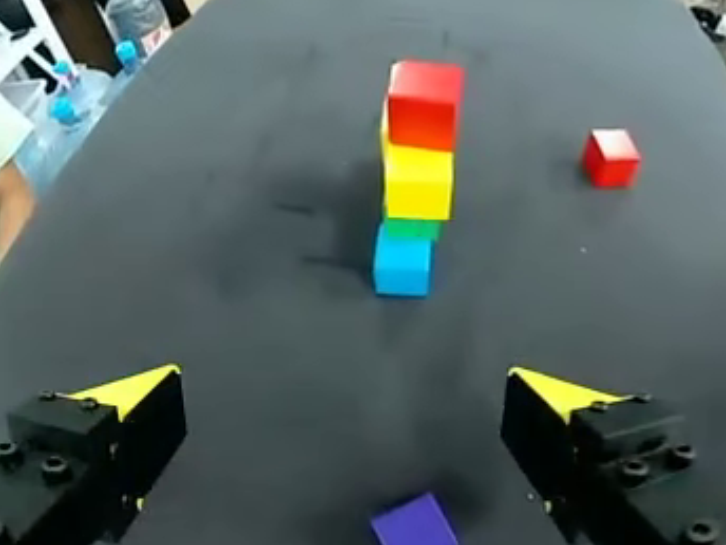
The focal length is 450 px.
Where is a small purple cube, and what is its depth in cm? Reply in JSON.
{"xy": [416, 535], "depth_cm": 15.4}
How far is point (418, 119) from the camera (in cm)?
19.1
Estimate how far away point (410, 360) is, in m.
0.234
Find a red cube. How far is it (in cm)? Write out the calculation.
Pixel: (421, 91)
Endpoints: (386, 100), (459, 108)
Size in the image = √((459 − 386)² + (108 − 100)²) = 73 px
Actual size ≈ 3.2 cm
Depth = focal length × actual size / size in the image = 450 × 3.2 / 73 = 19.7 cm
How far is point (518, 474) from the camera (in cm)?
18.4
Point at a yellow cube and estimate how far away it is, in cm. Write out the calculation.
Pixel: (416, 176)
Endpoints: (385, 170), (452, 170)
Size in the image = 452 − 385 = 67 px
Actual size ≈ 3.1 cm
Depth = focal length × actual size / size in the image = 450 × 3.1 / 67 = 20.8 cm
